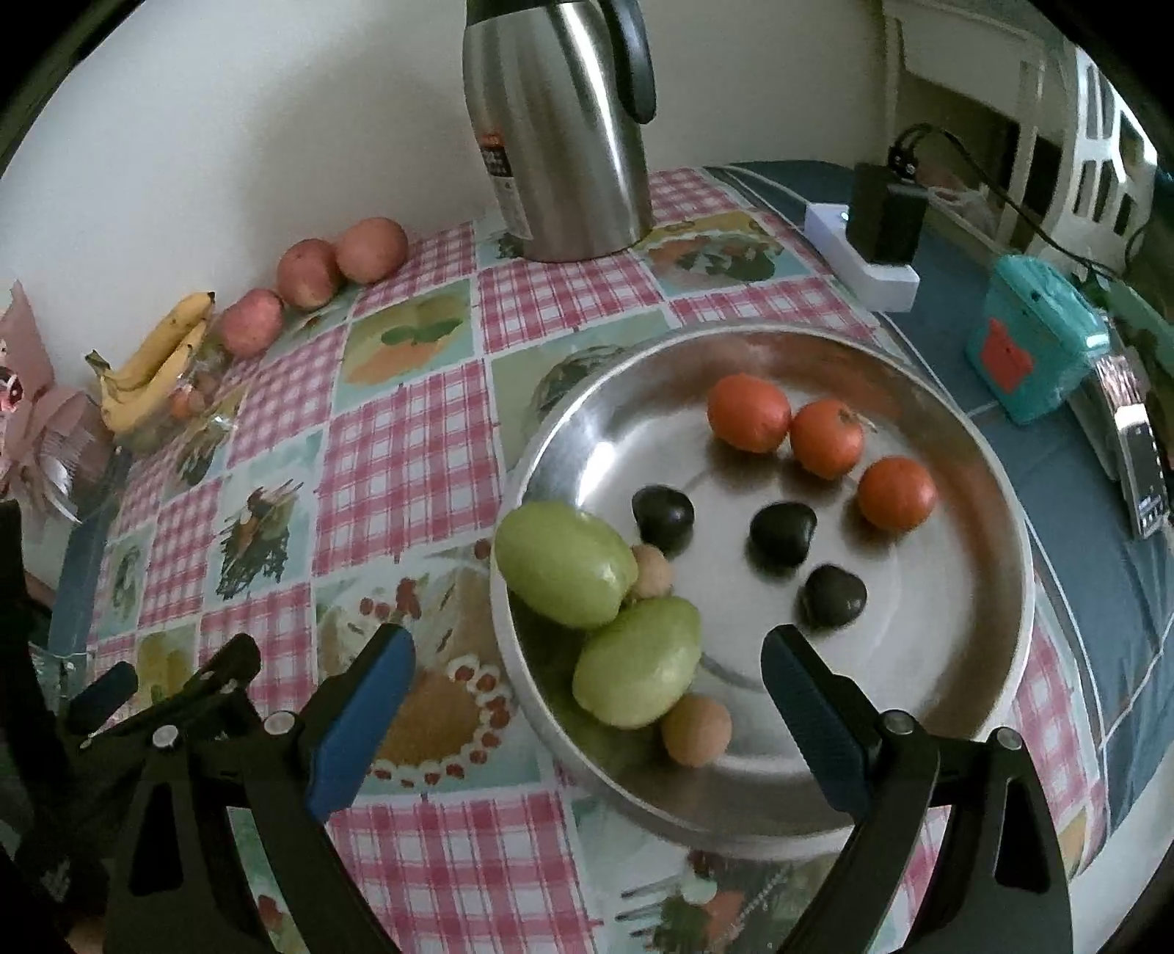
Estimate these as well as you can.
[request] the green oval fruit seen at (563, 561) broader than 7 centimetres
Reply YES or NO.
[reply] NO
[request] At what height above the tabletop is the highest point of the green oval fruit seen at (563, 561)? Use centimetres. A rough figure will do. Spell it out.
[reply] five centimetres
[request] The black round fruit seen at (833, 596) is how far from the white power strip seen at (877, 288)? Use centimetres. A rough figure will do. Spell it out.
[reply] twenty-two centimetres
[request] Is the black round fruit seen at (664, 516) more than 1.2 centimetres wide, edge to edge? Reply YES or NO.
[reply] YES
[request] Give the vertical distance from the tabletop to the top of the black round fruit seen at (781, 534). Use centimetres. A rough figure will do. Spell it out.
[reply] two centimetres
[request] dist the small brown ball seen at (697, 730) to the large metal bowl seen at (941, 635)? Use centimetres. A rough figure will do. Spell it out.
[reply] twelve centimetres
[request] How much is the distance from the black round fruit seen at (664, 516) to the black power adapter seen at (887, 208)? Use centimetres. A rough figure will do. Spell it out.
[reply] twenty-four centimetres
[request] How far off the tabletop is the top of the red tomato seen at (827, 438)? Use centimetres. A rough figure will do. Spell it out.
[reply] three centimetres
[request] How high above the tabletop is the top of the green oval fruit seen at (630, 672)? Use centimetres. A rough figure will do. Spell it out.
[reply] three centimetres
